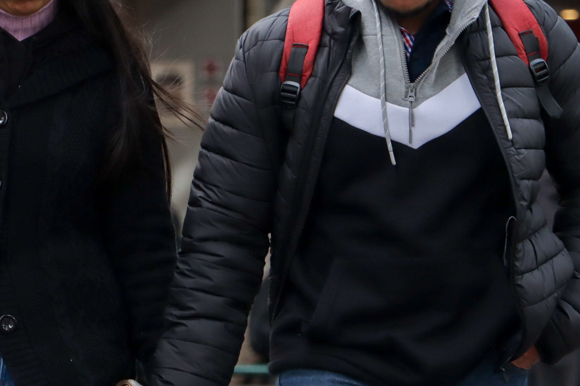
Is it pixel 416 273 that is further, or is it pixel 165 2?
pixel 165 2

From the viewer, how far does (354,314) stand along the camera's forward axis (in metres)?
6.63

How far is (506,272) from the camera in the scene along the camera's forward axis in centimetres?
676

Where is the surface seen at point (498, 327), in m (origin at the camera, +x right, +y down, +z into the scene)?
(0.39, 0.25, 6.70)

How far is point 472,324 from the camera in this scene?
21.9 feet

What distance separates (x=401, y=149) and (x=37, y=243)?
2.33 ft

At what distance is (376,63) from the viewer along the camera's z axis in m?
6.75

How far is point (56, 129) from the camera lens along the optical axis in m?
6.84

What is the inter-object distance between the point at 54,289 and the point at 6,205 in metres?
0.18

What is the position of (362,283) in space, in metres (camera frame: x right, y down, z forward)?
(0.14, 0.17, 6.67)

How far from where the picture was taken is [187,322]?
6.80 metres

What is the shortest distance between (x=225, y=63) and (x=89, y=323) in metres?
29.8

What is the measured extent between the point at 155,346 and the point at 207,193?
1.04 feet

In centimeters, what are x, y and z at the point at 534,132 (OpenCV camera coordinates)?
(46, -12, 678)

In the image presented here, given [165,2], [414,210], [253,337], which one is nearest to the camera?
[414,210]

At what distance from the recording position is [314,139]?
265 inches

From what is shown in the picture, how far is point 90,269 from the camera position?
682cm

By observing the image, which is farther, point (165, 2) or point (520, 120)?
point (165, 2)

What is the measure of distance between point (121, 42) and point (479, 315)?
96 centimetres

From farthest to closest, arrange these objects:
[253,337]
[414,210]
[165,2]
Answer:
[165,2] → [253,337] → [414,210]

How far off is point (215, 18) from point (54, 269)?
96.9ft

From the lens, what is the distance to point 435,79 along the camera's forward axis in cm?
679
